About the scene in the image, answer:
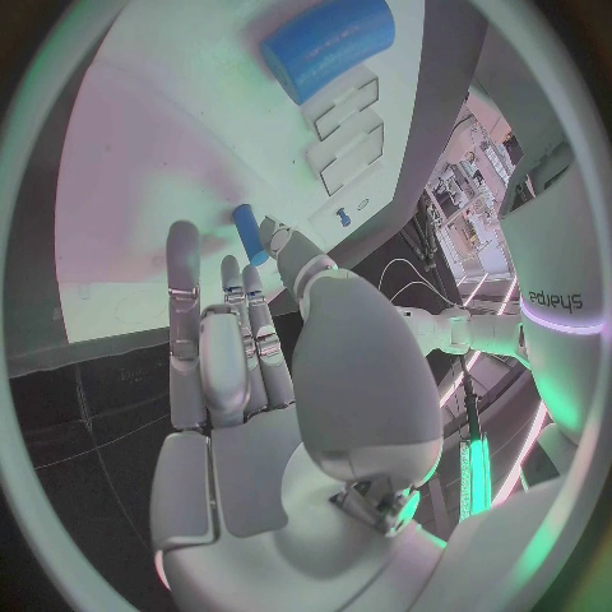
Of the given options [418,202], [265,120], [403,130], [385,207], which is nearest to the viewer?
[265,120]

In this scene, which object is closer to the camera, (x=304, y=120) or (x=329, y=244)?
(x=304, y=120)

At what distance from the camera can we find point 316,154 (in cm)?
11.6

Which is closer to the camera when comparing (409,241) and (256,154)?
(256,154)

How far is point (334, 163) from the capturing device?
121mm

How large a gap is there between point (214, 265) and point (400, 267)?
0.778 meters

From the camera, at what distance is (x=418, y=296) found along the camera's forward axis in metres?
0.703

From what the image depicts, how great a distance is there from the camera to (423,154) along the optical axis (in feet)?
0.679

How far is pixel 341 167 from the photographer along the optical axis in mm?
128

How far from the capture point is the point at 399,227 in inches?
23.47

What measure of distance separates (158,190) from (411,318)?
44.6 centimetres

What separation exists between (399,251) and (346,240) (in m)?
0.487

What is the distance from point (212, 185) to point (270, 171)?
0.047m

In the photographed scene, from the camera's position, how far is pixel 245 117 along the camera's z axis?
0.244ft

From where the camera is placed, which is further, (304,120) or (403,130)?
(403,130)

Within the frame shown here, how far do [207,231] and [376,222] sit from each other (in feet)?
1.289

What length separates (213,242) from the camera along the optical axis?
0.145m

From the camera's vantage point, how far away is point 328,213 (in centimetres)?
22.0

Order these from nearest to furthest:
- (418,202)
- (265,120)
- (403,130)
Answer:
(265,120) < (403,130) < (418,202)

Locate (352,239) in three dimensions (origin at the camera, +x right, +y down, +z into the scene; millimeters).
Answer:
(128, -128, 394)

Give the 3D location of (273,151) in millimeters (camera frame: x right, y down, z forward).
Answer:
(-19, -89, 105)

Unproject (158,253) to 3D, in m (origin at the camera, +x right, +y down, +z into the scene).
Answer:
(-0.115, -0.034, 0.110)

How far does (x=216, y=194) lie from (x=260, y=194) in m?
0.040
